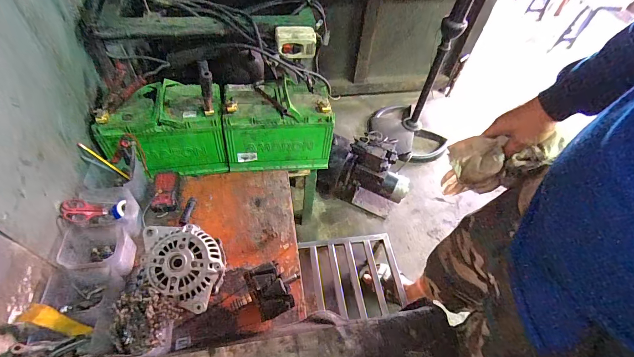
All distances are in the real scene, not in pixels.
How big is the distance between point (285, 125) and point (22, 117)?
1.738 ft

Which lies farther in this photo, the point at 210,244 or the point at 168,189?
the point at 168,189

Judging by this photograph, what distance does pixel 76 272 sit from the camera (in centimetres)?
60.1

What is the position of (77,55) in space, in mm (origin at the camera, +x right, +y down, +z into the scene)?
(-570, -293, 746)

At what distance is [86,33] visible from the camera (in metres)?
0.81

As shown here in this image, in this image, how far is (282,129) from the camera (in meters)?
0.86

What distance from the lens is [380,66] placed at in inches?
68.65

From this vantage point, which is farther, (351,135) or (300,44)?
(351,135)

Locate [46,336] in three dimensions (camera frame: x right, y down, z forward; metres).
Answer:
(-0.452, 0.264, 0.526)

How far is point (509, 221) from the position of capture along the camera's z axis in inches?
20.98

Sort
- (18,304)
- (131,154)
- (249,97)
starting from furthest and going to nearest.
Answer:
(249,97) → (131,154) → (18,304)

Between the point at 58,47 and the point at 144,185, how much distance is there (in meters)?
0.35

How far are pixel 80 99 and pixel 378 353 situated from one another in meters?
0.86

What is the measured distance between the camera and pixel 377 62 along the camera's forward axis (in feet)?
5.64

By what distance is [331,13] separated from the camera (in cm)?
137.4

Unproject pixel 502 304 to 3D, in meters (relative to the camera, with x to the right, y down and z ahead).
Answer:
(0.290, 0.196, 0.489)

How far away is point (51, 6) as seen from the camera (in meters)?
0.67

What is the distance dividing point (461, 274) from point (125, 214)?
2.543 feet

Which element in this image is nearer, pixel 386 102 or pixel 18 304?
pixel 18 304

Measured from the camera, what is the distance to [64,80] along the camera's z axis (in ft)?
2.30

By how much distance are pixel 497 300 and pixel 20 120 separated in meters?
0.87

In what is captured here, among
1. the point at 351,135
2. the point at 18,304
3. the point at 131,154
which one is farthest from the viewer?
the point at 351,135

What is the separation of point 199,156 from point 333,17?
92.7 cm
